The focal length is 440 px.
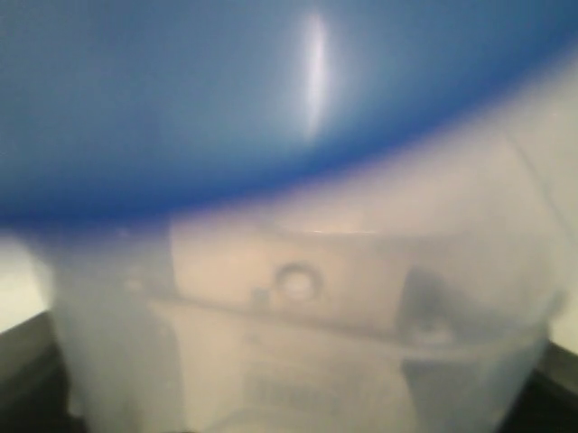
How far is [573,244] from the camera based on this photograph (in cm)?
23.3

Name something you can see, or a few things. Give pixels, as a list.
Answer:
- container (343, 326)
- lid (227, 90)
